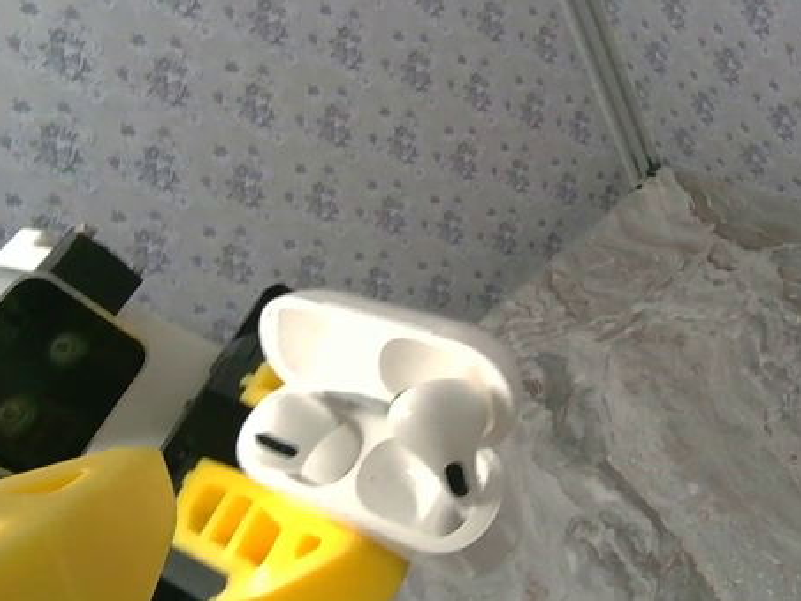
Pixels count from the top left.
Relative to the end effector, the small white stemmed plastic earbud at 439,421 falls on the left.
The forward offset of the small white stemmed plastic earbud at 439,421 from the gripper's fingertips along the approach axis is 2 centimeters.
